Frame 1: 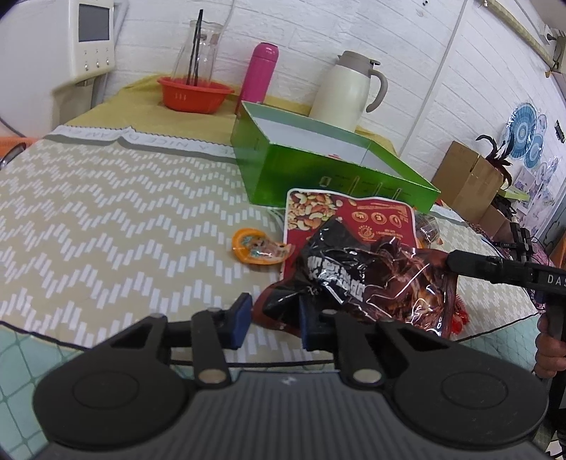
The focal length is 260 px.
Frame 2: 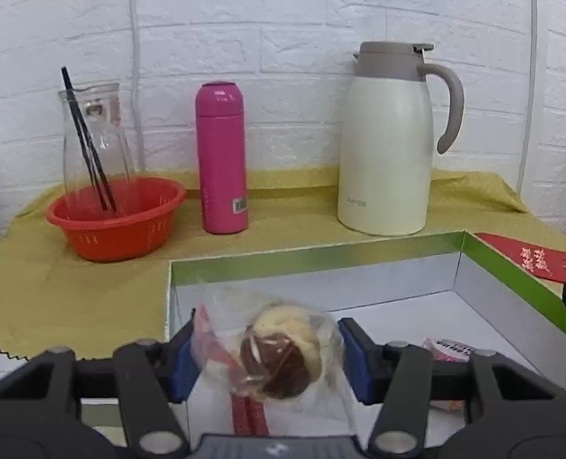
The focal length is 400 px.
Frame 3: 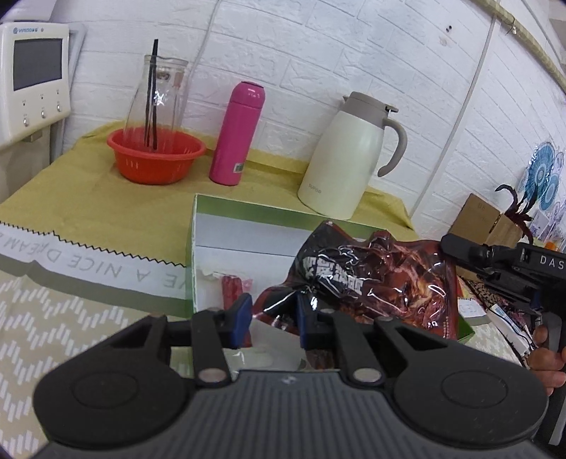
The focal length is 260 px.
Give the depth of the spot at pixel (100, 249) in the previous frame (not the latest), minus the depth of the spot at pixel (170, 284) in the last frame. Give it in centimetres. 19.6 centimeters
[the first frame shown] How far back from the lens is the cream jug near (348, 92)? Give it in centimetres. 57.9 centimeters
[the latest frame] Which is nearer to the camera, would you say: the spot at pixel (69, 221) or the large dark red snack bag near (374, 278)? the large dark red snack bag near (374, 278)
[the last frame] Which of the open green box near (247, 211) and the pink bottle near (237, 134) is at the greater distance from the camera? the pink bottle
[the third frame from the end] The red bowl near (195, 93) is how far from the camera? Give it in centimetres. 45.7 centimeters
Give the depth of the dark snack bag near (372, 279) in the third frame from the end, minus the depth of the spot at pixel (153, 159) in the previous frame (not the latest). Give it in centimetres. -41.1 centimeters
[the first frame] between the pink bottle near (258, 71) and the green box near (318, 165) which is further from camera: the pink bottle
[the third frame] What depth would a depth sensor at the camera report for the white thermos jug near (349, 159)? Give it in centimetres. 48.4 centimeters
